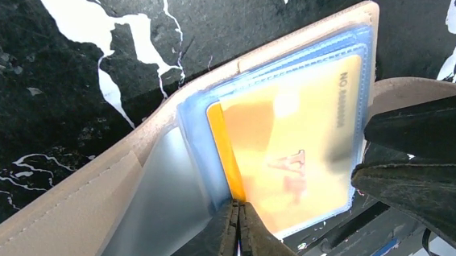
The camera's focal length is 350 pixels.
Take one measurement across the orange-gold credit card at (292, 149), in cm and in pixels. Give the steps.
Real span ≈ 5.5 cm
Edge pixels: (225, 173), (355, 129)
Span in the image = √((355 - 225)² + (173 - 129)²) = 137 px
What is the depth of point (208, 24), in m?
0.10
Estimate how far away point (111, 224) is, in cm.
11.6
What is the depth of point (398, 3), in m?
0.13
